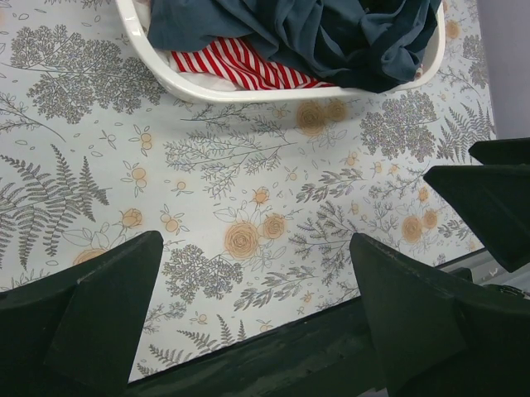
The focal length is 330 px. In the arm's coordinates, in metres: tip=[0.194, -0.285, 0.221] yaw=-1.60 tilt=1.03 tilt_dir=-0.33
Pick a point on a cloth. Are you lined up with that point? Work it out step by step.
Cloth: at (344, 45)
Spot straight below the gripper: (169, 233)
Gap right in the image ~ 0.143 m
Gap up in the image ~ 0.185 m
Image right, in the arm's axes = (cos(yaw), sin(yaw)) = (cos(-1.60), sin(-1.60)) = (-0.029, -1.000)
Image up, in the arm's axes = (-sin(yaw), cos(yaw)) = (1.000, -0.029)
Move = gap right * image right + gap up * image up = 0.143 * (-0.029, -1.000) + 0.185 * (1.000, -0.029) = (0.181, -0.148) m
Goal = tip + move = (0.194, -0.285) + (0.181, -0.148) = (0.375, -0.433) m
Distance to move = sqrt(0.181**2 + (-0.148)**2) = 0.234 m
Lined up (within 0.02 m)? 0.234 >= 0.02, so no
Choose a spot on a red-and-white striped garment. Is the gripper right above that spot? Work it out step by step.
Red-and-white striped garment: at (228, 58)
Spot straight below the gripper: (169, 233)
Gap right in the image ~ 0.041 m
Gap up in the image ~ 0.170 m
Image right, in the arm's axes = (cos(yaw), sin(yaw)) = (cos(-1.60), sin(-1.60)) = (-0.029, -1.000)
Image up, in the arm's axes = (-sin(yaw), cos(yaw)) = (1.000, -0.029)
Move = gap right * image right + gap up * image up = 0.041 * (-0.029, -1.000) + 0.170 * (1.000, -0.029) = (0.169, -0.046) m
Goal = tip + move = (0.194, -0.285) + (0.169, -0.046) = (0.363, -0.331) m
Distance to move = sqrt(0.169**2 + (-0.046)**2) = 0.175 m
Lined up (within 0.02 m)? 0.175 >= 0.02, so no
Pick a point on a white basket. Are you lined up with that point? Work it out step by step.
White basket: at (177, 86)
Spot straight below the gripper: (169, 233)
Gap right in the image ~ -0.015 m (as if seen from straight overhead; perspective puts the point's pixel right of the landing spot)
Gap up in the image ~ 0.115 m
Image right, in the arm's axes = (cos(yaw), sin(yaw)) = (cos(-1.60), sin(-1.60)) = (-0.029, -1.000)
Image up, in the arm's axes = (-sin(yaw), cos(yaw)) = (1.000, -0.029)
Move = gap right * image right + gap up * image up = -0.015 * (-0.029, -1.000) + 0.115 * (1.000, -0.029) = (0.115, 0.012) m
Goal = tip + move = (0.194, -0.285) + (0.115, 0.012) = (0.309, -0.273) m
Distance to move = sqrt(0.115**2 + 0.012**2) = 0.116 m
Lined up (within 0.02 m)? 0.116 >= 0.02, so no
